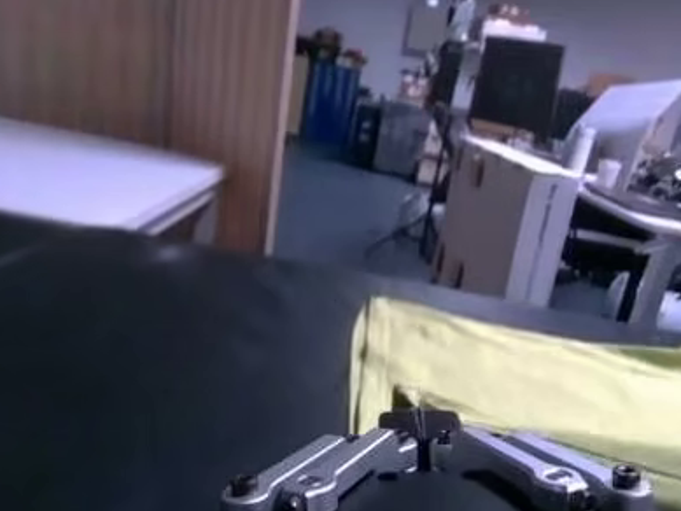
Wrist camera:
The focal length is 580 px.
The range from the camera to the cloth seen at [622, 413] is 43 cm.
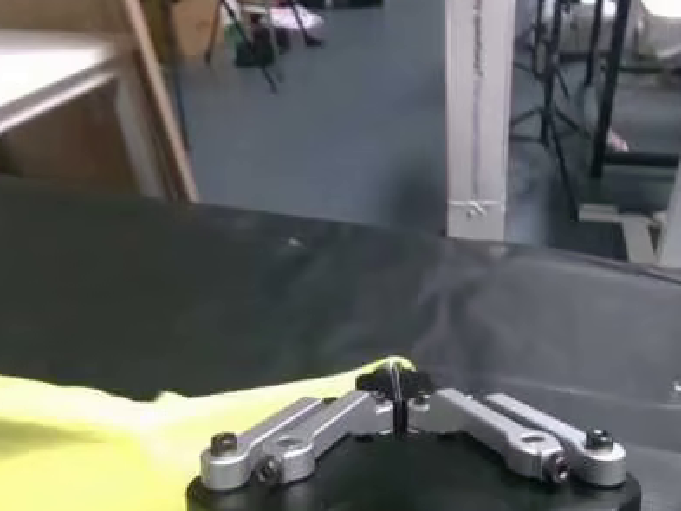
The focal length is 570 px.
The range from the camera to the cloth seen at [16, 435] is 27 cm.
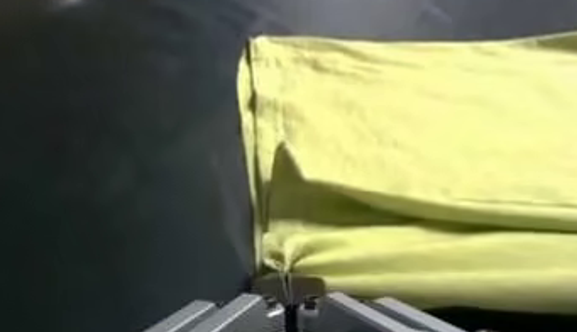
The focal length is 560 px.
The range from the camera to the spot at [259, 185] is 32 cm.
